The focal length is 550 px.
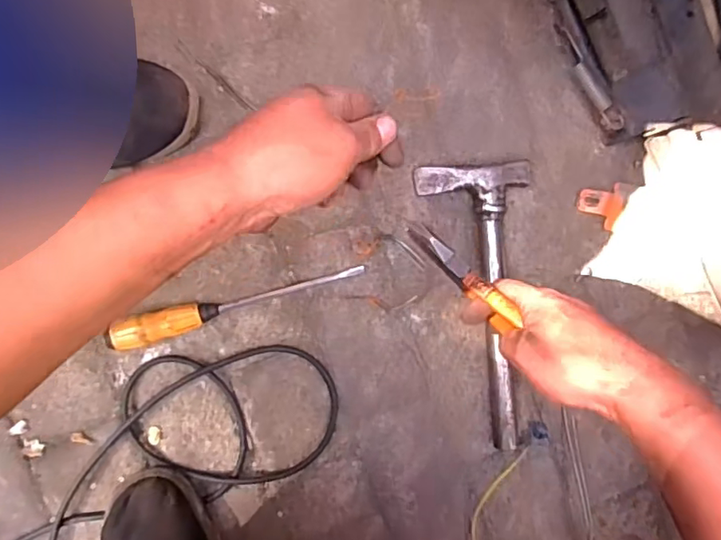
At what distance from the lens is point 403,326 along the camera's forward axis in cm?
59.2

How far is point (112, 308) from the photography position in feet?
0.933

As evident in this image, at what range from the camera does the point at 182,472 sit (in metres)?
0.557

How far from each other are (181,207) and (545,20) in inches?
19.37

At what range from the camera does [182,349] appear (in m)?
0.566

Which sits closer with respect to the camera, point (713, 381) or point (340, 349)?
point (340, 349)

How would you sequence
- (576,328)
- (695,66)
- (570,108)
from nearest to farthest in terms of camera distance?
(576,328)
(695,66)
(570,108)

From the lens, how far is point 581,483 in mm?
616

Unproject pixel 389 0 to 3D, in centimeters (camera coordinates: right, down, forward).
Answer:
(3.1, -28.5, 57.9)

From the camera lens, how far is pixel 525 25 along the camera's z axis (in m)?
0.597

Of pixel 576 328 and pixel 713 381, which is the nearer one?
pixel 576 328

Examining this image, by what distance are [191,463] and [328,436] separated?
0.474ft

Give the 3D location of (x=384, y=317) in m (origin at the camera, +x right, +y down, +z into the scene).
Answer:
(0.025, 0.051, 0.585)

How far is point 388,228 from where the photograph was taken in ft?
1.925

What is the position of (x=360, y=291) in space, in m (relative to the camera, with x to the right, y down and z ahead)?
(0.000, 0.023, 0.577)

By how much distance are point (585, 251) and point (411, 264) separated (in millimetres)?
202

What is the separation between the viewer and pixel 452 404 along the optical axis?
0.604 metres

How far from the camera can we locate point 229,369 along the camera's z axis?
57.2 cm

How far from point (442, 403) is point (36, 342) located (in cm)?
43.8

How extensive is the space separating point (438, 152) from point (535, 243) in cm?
14.6

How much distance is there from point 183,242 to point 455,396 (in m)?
0.402

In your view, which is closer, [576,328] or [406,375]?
[576,328]

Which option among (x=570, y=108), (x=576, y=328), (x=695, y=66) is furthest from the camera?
(x=570, y=108)
